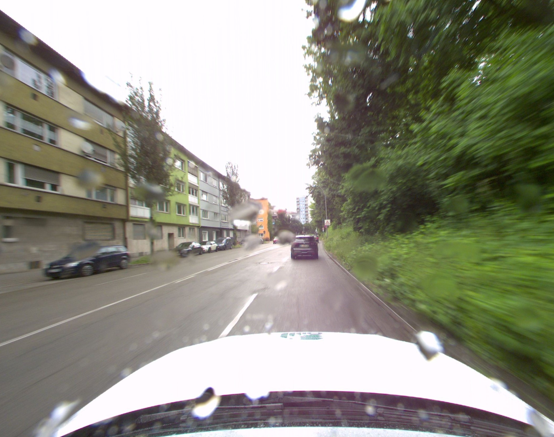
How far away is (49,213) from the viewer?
17.0 m

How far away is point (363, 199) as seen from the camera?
35.4ft

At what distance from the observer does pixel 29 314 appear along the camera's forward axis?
5.70m

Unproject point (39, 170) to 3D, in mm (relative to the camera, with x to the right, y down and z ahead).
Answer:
(-13725, -2675, 16405)

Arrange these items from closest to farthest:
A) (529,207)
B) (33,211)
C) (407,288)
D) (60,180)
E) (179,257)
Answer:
(407,288) → (529,207) → (33,211) → (60,180) → (179,257)

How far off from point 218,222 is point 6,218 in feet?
105

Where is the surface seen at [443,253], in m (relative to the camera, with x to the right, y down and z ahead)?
(3.31, 0.68, 4.77)

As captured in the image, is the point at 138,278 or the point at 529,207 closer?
the point at 529,207

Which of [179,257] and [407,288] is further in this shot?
[179,257]

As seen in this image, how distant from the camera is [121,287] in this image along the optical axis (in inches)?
337

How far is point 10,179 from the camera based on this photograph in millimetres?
15305

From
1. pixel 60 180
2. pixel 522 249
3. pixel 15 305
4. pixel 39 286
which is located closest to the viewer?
pixel 522 249

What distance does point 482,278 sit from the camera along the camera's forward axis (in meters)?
3.16

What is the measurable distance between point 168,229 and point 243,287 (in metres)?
25.7

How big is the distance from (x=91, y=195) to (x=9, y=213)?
19.1 feet

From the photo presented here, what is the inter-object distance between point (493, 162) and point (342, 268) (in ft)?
22.4

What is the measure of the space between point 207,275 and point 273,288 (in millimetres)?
3822

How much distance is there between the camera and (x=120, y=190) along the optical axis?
75.5 ft

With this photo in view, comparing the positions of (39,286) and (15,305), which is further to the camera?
(39,286)

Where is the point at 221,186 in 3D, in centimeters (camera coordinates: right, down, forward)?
(-1000, -574, 4928)

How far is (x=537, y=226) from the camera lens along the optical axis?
12.5 ft

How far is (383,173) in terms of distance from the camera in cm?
883

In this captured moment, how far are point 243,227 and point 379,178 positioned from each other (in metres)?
52.3
